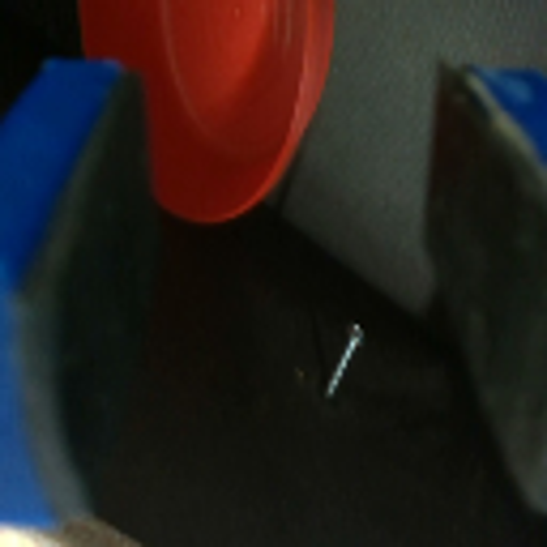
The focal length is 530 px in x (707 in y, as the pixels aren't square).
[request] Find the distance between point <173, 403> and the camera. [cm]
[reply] approximately 16.1 cm
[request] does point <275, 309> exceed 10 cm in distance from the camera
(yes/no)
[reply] yes
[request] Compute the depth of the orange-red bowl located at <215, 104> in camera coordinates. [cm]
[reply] approximately 24.7 cm
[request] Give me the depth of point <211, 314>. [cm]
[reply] approximately 19.9 cm
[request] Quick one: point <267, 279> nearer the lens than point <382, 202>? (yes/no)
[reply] yes
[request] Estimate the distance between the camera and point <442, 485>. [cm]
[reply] approximately 20.7 cm
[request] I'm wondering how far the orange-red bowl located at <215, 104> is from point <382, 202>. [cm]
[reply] approximately 9.4 cm
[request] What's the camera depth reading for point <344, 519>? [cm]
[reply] approximately 16.9 cm
